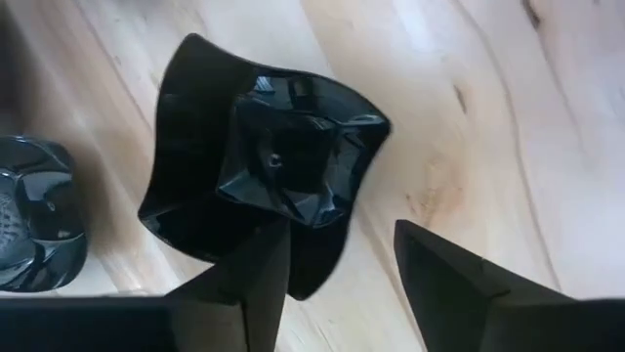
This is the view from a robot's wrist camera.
1. What is the Euclidean distance from the gripper fingertips to the glossy black teardrop-shaped plate seen at (271,135)? Reply in plain English.
The glossy black teardrop-shaped plate seen at (271,135) lies roughly 4.5 cm from the fingertips.
